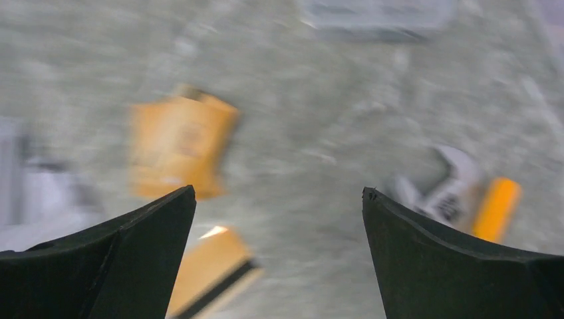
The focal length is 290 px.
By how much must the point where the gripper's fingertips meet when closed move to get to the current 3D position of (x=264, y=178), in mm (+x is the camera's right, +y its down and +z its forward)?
(-16, 0, 121)

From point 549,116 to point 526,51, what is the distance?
0.07 meters

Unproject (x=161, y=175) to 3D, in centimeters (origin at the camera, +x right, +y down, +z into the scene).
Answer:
(-11.1, 1.5, 25.4)

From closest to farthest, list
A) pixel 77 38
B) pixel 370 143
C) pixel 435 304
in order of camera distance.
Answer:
pixel 435 304 < pixel 370 143 < pixel 77 38

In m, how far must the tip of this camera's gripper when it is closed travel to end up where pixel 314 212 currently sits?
0.12

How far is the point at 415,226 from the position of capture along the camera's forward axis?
0.09 m

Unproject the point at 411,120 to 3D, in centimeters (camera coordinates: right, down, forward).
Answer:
(12.2, -3.7, 28.4)

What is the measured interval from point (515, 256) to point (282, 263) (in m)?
0.21

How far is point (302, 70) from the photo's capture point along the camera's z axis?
0.29 meters

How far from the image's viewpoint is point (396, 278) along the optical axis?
101 mm

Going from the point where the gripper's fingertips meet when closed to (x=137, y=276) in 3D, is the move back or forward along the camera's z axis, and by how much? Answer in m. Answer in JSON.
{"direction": "back", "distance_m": 0.055}

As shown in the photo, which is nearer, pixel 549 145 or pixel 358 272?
pixel 358 272

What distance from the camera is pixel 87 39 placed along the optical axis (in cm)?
29.9

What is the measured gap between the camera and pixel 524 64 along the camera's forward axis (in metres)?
0.30

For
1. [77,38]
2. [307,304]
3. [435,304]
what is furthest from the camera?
[77,38]

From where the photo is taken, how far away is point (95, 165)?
0.27 m

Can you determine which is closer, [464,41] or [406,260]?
[406,260]

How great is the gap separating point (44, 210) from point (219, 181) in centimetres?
15.3

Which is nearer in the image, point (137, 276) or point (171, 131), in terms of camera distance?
point (137, 276)

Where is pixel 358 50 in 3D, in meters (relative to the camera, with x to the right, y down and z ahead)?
(0.074, -0.111, 0.299)

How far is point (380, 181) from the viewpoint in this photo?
271 mm

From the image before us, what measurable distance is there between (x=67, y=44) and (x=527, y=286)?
1.293 feet

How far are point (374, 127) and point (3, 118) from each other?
362 millimetres

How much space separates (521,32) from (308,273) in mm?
335

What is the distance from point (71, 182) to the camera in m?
0.26

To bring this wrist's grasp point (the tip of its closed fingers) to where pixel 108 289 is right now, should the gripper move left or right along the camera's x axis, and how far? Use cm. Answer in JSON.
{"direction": "left", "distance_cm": 4.4}

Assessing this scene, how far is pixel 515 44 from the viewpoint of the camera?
0.30m
